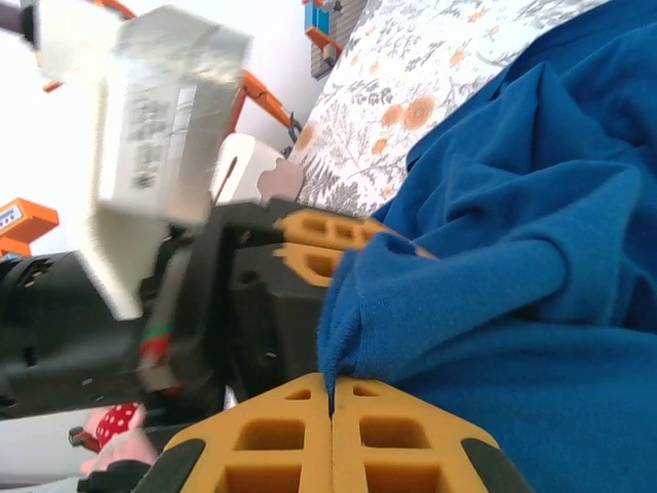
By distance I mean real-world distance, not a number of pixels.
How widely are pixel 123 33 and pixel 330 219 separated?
9.1 cm

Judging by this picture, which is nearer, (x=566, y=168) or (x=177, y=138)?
(x=177, y=138)

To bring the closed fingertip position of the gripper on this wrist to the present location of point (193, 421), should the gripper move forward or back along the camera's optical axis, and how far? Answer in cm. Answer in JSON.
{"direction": "forward", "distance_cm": 2.0}

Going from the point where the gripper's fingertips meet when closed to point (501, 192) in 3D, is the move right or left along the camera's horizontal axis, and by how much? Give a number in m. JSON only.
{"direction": "right", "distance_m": 0.082}

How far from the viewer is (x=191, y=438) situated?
0.064m

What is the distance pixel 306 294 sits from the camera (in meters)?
0.115

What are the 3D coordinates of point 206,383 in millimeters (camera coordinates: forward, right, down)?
(110, -33, 38)

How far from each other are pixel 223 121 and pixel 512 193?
14.9 centimetres

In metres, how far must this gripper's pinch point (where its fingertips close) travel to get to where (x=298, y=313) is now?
0.029

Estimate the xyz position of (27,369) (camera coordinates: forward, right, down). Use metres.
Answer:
(0.123, -0.093, 0.038)

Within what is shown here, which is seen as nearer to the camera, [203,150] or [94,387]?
[203,150]

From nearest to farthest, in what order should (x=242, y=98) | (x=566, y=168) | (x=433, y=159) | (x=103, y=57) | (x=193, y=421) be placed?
1. (x=103, y=57)
2. (x=193, y=421)
3. (x=566, y=168)
4. (x=433, y=159)
5. (x=242, y=98)

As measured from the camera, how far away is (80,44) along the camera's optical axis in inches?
3.36

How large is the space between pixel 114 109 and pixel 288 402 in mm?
72

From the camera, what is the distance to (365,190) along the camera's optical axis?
1.485ft

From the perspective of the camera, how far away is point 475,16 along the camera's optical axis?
0.415 m

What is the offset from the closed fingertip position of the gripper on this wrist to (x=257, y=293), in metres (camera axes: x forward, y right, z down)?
(0.025, -0.022, -0.020)

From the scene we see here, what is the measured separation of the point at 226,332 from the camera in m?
0.124

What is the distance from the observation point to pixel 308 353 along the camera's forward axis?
4.89 inches

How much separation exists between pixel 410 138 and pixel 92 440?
0.686m

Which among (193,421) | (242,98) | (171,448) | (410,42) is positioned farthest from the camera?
(242,98)

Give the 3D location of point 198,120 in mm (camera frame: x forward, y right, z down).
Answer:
(91, -30, -28)

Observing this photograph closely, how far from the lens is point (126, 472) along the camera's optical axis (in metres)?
0.394

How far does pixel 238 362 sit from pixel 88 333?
46 mm

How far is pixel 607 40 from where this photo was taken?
0.953 feet

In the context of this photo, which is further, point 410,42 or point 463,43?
point 410,42

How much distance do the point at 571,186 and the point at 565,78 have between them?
0.428 feet
